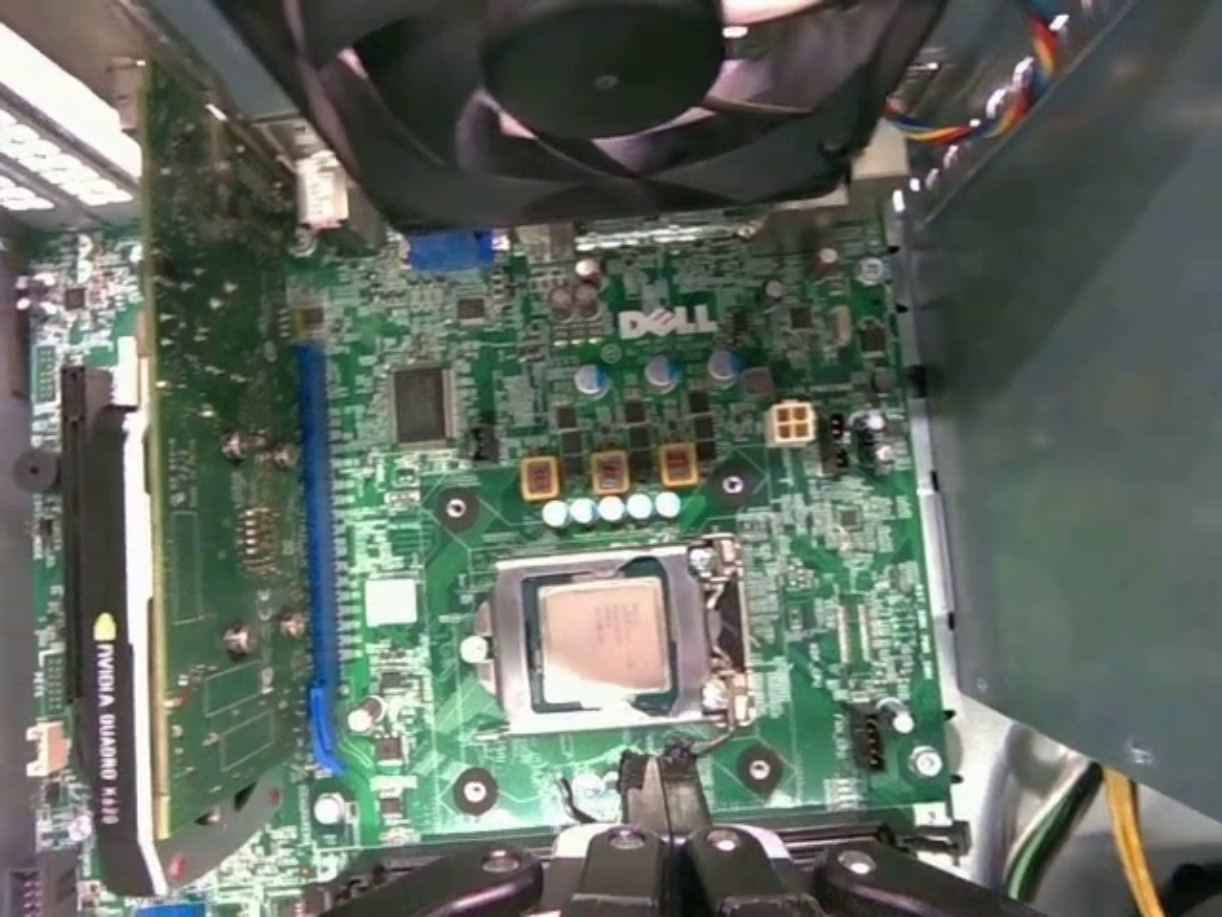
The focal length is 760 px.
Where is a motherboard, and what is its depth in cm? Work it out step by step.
Pixel: (510, 507)
Edges: (39, 492), (915, 486)
Size in pixels = √((915 − 39)² + (492 − 486)²) = 876 px
Physical size ≈ 24.0 cm
Depth = focal length × physical size / size in pixels = 760 × 24.0 / 876 = 20.8 cm
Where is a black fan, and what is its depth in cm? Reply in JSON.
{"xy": [443, 144], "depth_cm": 14.0}
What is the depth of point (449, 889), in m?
0.093
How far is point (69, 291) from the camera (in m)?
0.213
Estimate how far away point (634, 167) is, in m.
0.152
